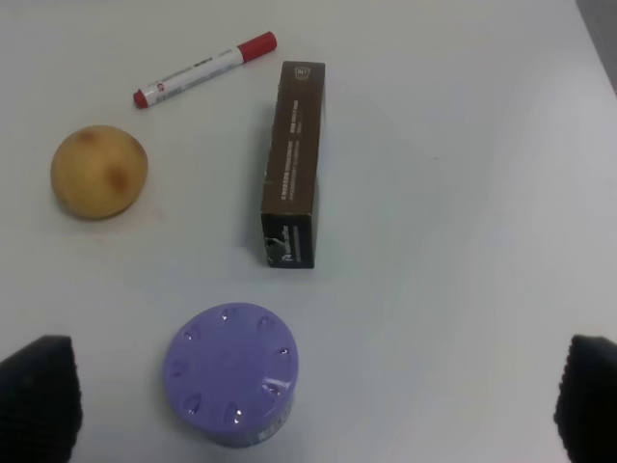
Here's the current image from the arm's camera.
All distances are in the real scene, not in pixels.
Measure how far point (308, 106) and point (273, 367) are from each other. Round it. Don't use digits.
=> twenty centimetres
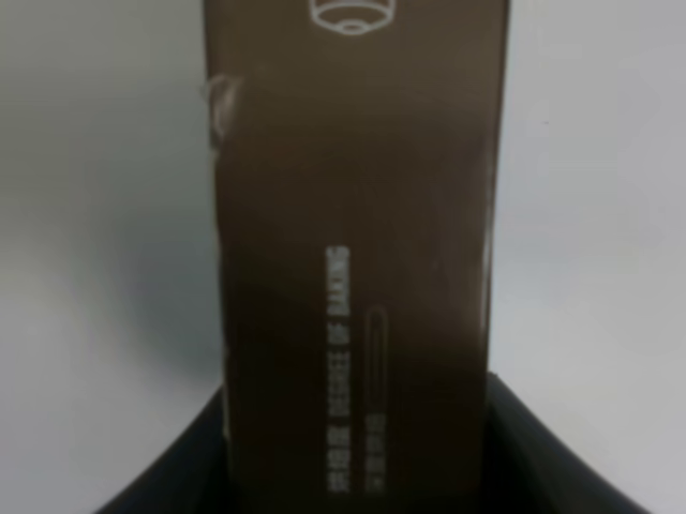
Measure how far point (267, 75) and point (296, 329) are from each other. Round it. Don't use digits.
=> three centimetres
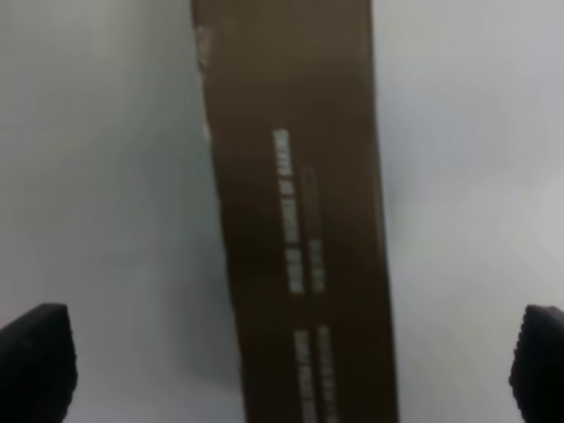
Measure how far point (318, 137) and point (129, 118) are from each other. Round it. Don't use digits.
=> nine centimetres
